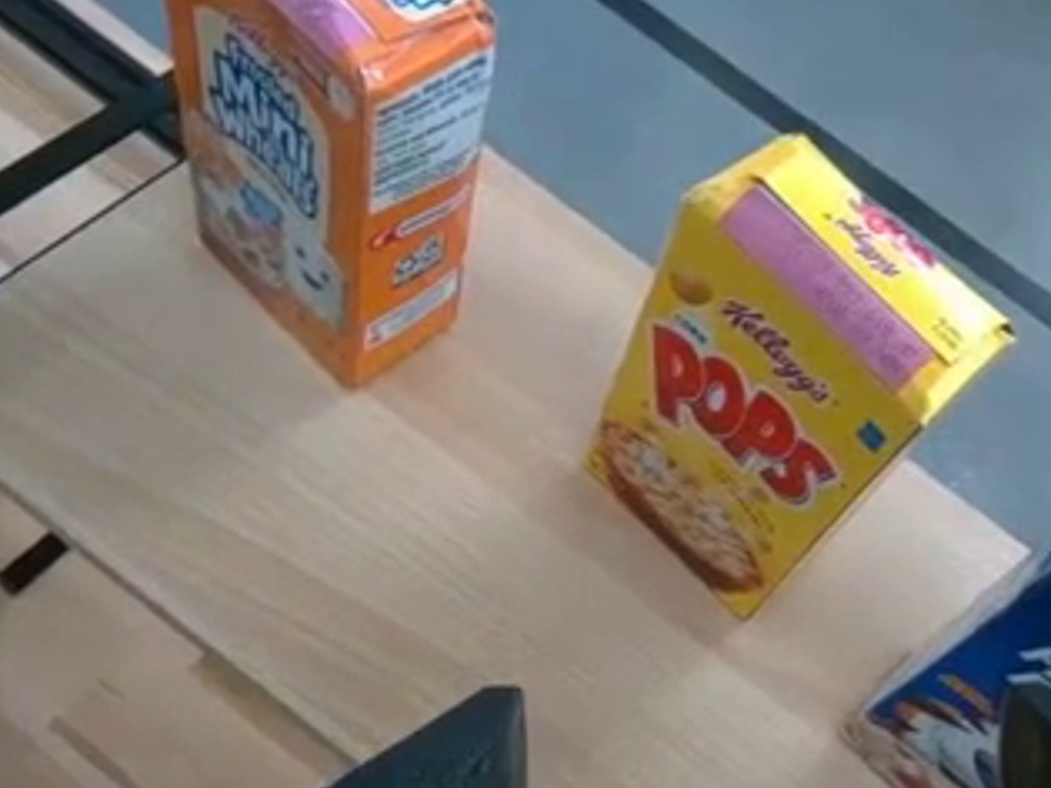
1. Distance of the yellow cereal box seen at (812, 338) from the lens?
Approx. 24.1 centimeters.
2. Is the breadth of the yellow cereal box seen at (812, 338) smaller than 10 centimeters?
Yes.
